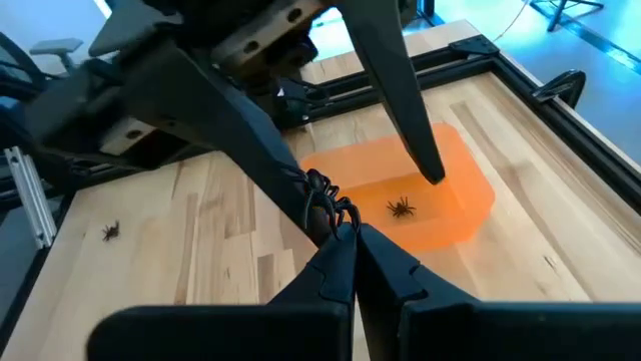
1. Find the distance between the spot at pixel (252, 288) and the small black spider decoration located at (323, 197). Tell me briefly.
Just about 29.5cm.
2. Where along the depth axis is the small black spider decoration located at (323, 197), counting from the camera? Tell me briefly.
Somewhere near 11.0cm.
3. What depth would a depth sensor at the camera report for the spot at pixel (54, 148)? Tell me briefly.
About 11.6cm from the camera.
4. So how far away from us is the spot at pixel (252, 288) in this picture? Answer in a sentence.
It's 36.8cm away.
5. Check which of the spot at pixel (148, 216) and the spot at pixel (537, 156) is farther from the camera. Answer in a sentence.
The spot at pixel (148, 216), it's more distant.
